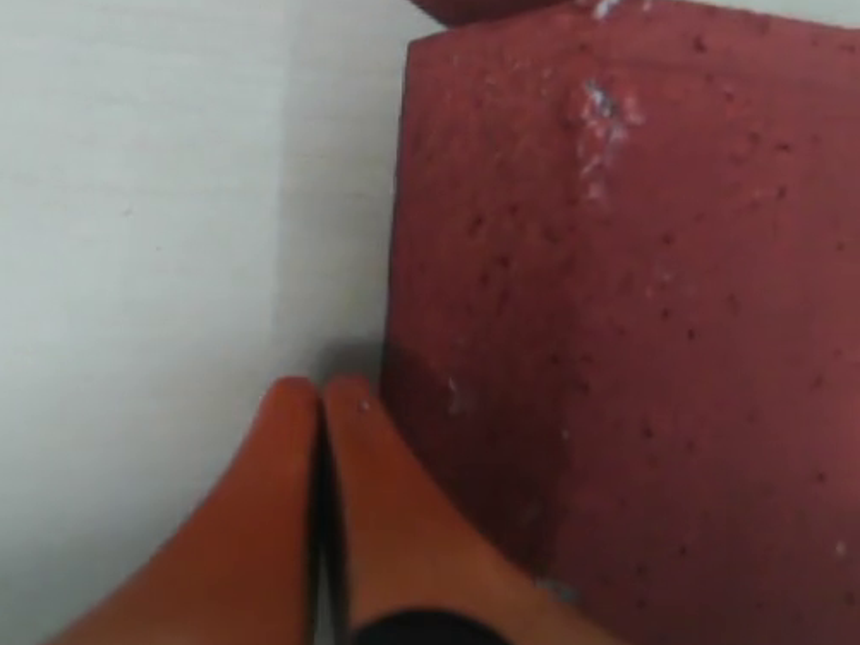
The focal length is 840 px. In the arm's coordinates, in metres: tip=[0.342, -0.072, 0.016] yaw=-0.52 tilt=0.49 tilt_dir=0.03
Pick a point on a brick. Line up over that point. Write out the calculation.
Brick: pixel (625, 374)
Going straight down, the gripper lands at: (261, 394)
Error right in the picture ≈ 0.022 m
Error up in the picture ≈ 0.017 m
Picture right, in the arm's axes = (cos(yaw), sin(yaw)) = (cos(-0.52), sin(-0.52)) = (0.868, -0.497)
Picture up, in the arm's axes = (-sin(yaw), cos(yaw)) = (0.497, 0.868)
Move = error right × picture right + error up × picture up = 0.022 × (0.868, -0.497) + 0.017 × (0.497, 0.868) = (0.028, 0.004) m
Goal = tip + move = (0.342, -0.072) + (0.028, 0.004) = (0.370, -0.068) m
Distance to move = √(0.028² + 0.004²) = 0.028 m
Lined up before moving (within 0.02 m)? 0.028 ≥ 0.02, so no
